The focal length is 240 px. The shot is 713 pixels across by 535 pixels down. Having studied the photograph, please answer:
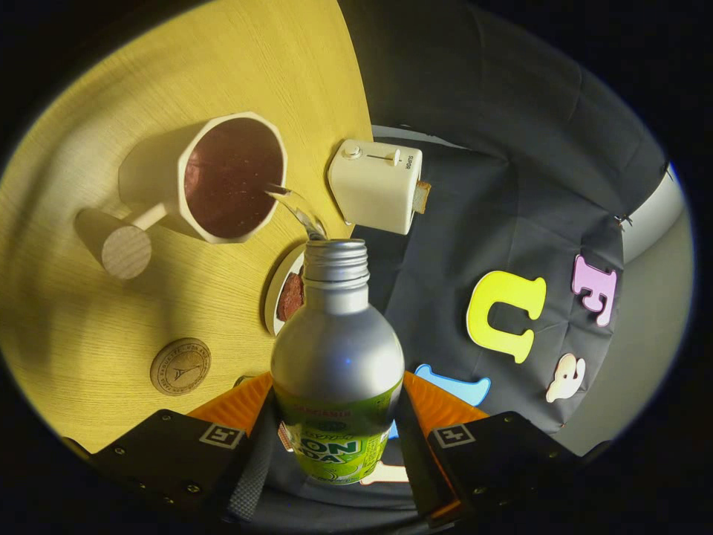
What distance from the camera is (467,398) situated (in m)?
0.601

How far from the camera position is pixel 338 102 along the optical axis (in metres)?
0.403

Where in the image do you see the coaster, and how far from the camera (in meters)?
(180, 366), 0.207 meters

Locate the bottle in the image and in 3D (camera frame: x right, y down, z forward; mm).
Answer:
(337, 348), at (-7, 36, 90)

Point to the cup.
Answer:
(228, 178)

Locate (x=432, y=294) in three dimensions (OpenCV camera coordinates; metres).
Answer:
(0.230, 0.092, 0.706)

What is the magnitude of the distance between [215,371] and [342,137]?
0.577 metres

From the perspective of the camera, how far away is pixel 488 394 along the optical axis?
59.7 centimetres

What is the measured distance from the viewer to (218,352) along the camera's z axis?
285 mm

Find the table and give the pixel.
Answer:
(83, 327)

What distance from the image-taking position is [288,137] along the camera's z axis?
0.309 m

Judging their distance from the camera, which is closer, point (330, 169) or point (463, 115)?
point (330, 169)

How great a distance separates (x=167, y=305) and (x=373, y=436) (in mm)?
231

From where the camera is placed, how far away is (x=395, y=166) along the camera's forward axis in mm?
401

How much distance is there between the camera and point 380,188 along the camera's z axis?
0.415 m

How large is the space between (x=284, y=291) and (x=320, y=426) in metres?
0.330

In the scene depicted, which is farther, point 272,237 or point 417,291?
point 417,291

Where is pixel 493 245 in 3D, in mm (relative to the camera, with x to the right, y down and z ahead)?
(466, -89, 734)

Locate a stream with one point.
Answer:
(295, 208)

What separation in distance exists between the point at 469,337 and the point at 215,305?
68.4 centimetres

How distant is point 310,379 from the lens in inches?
3.40

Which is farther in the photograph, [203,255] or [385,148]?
[385,148]
